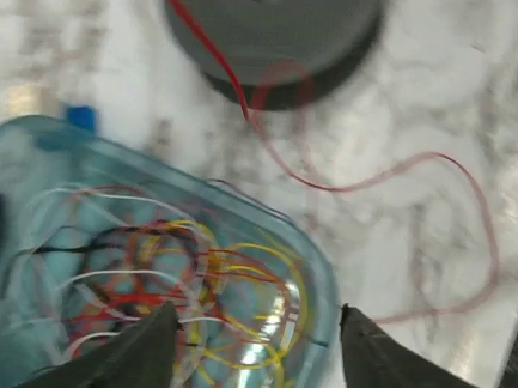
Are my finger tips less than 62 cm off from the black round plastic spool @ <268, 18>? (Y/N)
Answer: Y
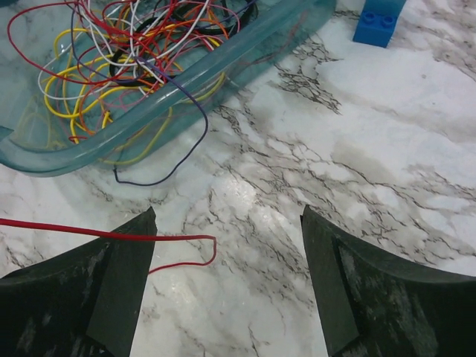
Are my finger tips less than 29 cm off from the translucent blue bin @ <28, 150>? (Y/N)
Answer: Y
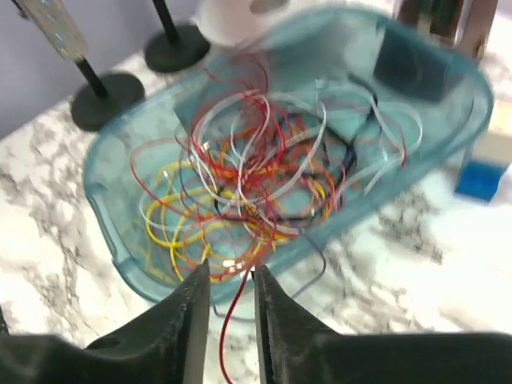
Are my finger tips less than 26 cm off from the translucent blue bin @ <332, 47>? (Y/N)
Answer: N
